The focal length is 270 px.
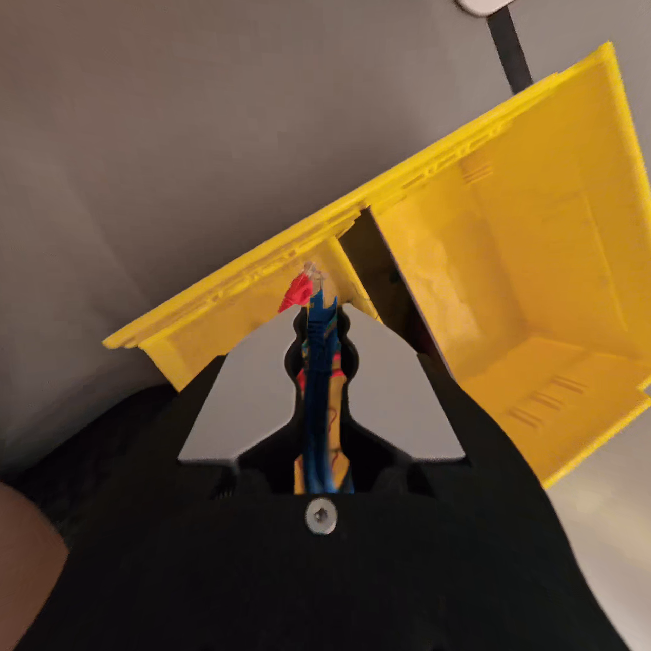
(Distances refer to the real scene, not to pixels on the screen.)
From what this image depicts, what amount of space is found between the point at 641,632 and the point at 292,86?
882mm

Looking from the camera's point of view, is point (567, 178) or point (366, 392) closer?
point (366, 392)

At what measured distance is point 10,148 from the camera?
0.177m

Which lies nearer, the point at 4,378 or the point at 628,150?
the point at 628,150

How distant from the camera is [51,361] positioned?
198 mm

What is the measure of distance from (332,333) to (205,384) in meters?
0.065

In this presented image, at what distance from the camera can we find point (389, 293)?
18.6 cm

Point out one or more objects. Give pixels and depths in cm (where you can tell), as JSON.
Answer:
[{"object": "dark divider", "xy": [391, 281], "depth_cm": 17.2}, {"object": "blue ethernet cord", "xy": [318, 370]}, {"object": "yellow bin", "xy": [528, 246], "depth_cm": 22.9}]

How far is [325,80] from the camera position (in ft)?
0.693

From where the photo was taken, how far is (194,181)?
0.202 meters

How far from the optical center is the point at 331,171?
0.222 m

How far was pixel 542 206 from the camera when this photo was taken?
0.664 ft

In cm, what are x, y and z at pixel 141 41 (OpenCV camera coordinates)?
(-12.3, -19.1, 18.4)

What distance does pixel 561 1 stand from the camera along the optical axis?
24.1cm

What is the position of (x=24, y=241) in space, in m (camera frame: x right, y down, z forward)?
(-0.204, -0.057, 0.185)

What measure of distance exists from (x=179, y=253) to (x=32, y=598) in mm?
246

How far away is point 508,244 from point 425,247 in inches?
2.94

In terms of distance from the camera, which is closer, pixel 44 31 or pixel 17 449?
pixel 44 31
